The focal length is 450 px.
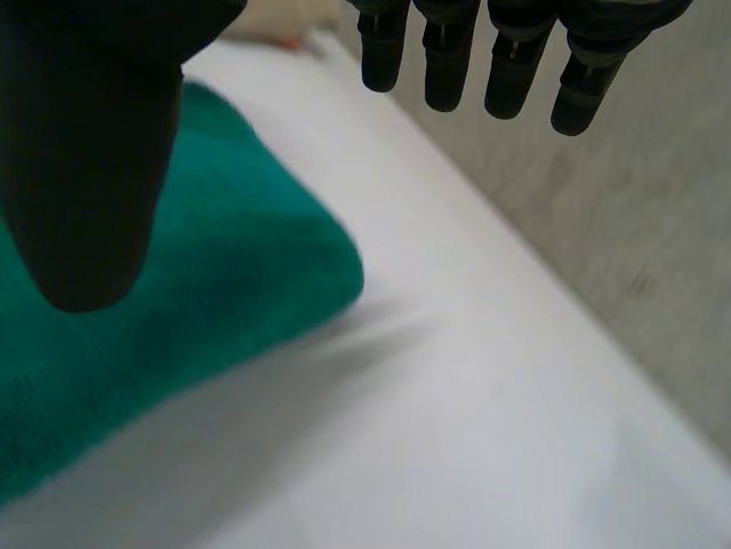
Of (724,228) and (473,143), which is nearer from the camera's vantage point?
(724,228)

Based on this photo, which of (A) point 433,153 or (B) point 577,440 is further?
(A) point 433,153

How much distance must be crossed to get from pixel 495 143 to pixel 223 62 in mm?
402

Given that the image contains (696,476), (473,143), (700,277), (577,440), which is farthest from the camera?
(473,143)

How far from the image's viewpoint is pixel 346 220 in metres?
0.356

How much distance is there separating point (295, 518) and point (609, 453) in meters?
0.286

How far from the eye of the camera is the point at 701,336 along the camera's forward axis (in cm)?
53.8

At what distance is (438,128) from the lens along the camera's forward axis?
0.713 meters

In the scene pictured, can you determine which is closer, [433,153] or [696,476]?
[696,476]

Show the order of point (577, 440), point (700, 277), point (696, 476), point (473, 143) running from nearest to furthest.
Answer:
point (577, 440)
point (696, 476)
point (700, 277)
point (473, 143)

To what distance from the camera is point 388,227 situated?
15.41 inches

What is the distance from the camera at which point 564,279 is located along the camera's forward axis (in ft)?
2.038

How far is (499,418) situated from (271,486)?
0.172 metres

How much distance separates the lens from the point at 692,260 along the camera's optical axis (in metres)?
0.535

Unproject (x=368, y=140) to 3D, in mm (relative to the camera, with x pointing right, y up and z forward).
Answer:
(8, 150, 516)

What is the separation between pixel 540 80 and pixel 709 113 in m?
0.201

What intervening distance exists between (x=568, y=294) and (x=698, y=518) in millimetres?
274

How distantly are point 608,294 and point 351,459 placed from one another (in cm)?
51.2

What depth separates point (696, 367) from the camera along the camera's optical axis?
0.546m

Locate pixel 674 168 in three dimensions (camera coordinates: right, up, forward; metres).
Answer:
(0.375, 0.122, 0.535)

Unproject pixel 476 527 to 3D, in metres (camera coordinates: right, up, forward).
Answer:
(0.058, -0.129, 0.224)

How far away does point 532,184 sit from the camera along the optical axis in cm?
63.6

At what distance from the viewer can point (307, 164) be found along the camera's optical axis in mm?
385
